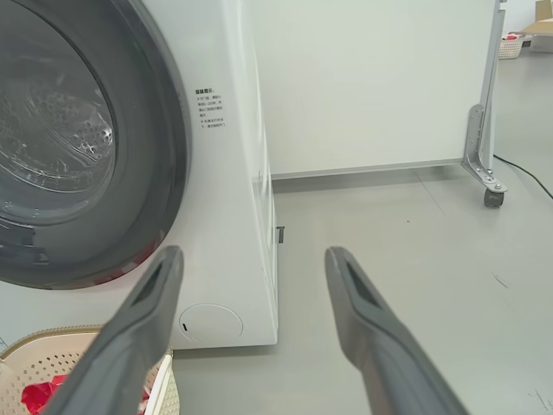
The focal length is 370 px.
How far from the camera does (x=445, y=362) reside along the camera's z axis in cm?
58.4

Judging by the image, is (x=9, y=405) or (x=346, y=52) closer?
(x=9, y=405)

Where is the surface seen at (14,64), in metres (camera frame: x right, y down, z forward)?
(-0.308, -0.170, 0.401)

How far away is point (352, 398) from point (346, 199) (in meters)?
0.61

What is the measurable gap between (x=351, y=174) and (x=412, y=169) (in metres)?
0.19

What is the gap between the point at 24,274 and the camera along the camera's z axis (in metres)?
0.46

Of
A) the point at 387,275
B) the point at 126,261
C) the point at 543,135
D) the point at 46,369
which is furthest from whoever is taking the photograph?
the point at 543,135

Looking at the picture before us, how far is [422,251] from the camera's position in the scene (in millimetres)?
839

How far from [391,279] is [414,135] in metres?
0.45

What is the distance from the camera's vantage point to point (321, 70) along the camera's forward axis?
3.055ft

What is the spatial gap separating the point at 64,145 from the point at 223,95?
235mm

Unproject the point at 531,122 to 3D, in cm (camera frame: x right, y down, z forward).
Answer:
(94.4, -31.4, 145.0)

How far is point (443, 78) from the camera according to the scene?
3.115ft

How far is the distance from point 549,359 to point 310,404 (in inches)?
14.79

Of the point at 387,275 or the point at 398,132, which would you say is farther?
the point at 398,132

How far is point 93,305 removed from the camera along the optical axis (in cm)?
54.0

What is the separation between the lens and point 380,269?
0.80 metres

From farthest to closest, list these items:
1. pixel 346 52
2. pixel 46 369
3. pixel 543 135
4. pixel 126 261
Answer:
pixel 543 135 > pixel 346 52 > pixel 46 369 > pixel 126 261

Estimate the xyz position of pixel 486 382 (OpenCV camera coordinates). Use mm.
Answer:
(308, 258, 554)

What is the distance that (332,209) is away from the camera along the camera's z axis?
102.4 cm

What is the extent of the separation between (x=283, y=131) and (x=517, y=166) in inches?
28.12

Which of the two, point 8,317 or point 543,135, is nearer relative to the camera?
point 8,317

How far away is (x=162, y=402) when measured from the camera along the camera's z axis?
393 mm
